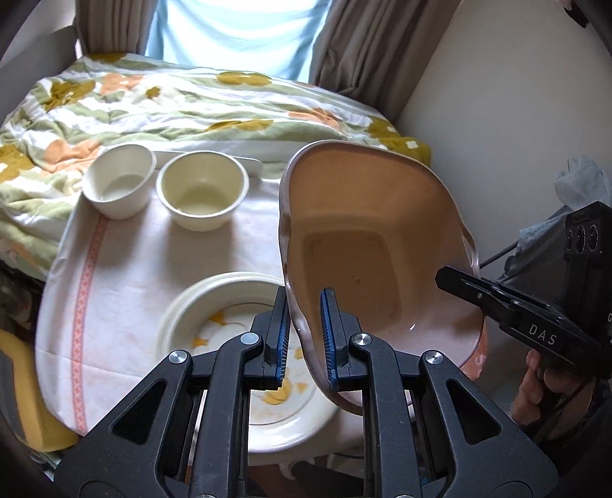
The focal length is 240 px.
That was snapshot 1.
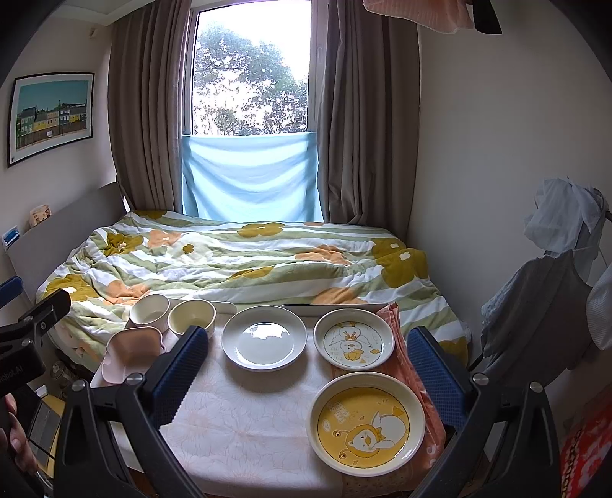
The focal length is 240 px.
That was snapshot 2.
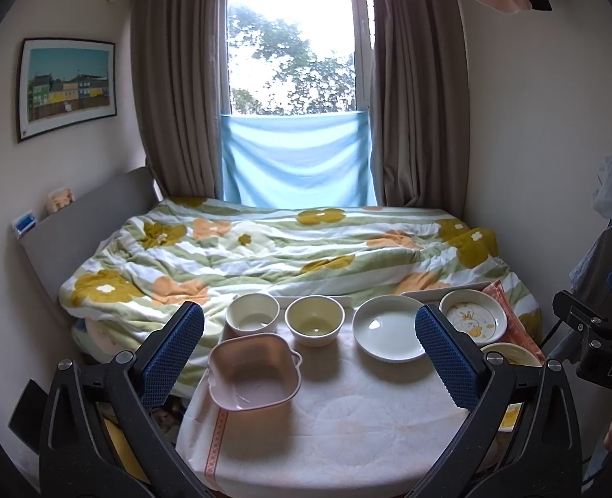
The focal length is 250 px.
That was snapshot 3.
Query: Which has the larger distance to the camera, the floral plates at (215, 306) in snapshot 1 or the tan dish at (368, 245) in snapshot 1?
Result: The floral plates
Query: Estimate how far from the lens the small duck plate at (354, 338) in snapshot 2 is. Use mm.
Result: 501 mm
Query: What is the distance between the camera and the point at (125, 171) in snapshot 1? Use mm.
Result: 270 mm
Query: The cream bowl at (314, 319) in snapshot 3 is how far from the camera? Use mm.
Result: 523 mm
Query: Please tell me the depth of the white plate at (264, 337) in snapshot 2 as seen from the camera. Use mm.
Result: 496 mm
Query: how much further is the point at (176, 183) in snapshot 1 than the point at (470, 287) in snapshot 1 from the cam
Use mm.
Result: 139 mm
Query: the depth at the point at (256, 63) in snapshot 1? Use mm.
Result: 1133 mm
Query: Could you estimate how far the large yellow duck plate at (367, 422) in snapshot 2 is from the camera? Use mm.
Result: 321 mm
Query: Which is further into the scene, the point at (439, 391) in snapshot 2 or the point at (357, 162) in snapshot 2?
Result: The point at (357, 162) in snapshot 2
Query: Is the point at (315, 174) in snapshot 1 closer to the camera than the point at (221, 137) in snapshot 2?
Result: Yes
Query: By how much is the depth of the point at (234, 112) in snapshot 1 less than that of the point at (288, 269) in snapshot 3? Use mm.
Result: 265 mm
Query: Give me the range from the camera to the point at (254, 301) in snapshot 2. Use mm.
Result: 846 mm
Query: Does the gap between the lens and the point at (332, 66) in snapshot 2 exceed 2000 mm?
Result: No
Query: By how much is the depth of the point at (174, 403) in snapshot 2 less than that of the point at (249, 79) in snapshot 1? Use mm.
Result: 823 mm
